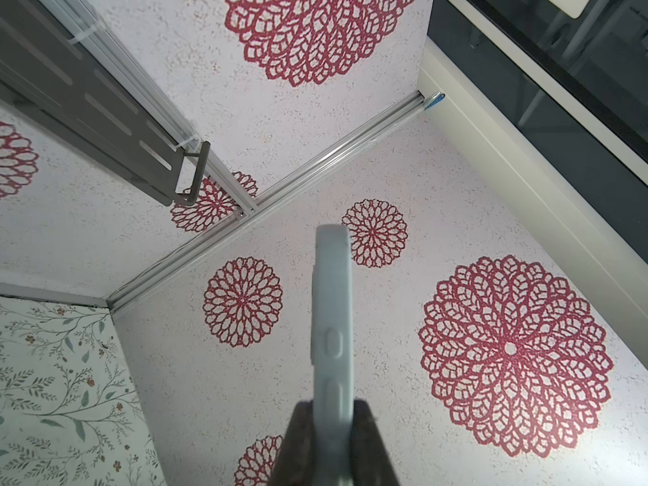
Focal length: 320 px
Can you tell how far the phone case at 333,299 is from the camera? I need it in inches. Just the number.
3.4
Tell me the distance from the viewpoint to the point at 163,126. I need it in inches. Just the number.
19.3
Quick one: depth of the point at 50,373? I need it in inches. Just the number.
22.3
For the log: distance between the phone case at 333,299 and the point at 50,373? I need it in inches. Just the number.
27.7
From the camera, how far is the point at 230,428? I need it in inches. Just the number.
29.0
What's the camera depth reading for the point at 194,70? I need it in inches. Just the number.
18.8
